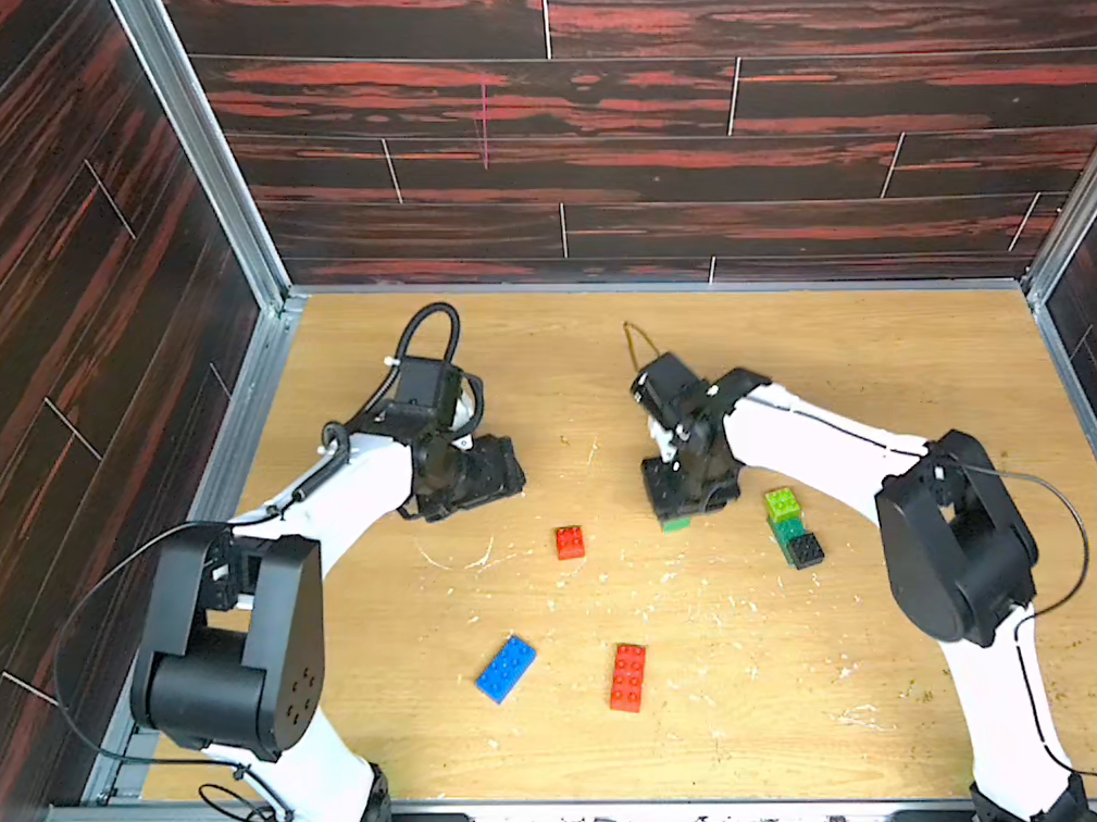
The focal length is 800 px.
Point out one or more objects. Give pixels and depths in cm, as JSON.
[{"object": "black square lego brick", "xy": [805, 550], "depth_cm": 91.6}, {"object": "red long lego brick", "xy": [626, 693], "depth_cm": 83.4}, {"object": "blue long lego brick", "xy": [512, 660], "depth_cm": 85.2}]
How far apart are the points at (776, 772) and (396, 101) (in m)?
0.878
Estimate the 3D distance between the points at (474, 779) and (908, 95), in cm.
92.6
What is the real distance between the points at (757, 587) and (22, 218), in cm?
83.8
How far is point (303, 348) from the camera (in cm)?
117.1
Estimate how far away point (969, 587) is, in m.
0.555
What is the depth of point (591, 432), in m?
1.061
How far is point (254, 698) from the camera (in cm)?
46.1
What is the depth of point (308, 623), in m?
0.487
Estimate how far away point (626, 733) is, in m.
0.831
